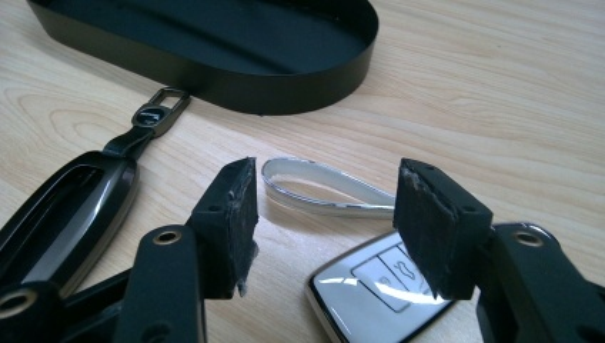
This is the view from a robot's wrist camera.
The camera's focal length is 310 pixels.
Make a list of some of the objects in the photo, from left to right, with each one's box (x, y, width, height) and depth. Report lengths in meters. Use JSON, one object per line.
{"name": "black car key fob", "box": [0, 89, 190, 207], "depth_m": 0.126}
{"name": "black oval tray", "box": [29, 0, 349, 114], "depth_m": 0.239}
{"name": "silver metal loop", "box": [261, 157, 134, 62], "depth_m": 0.162}
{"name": "white car key fob", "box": [305, 232, 146, 111], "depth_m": 0.118}

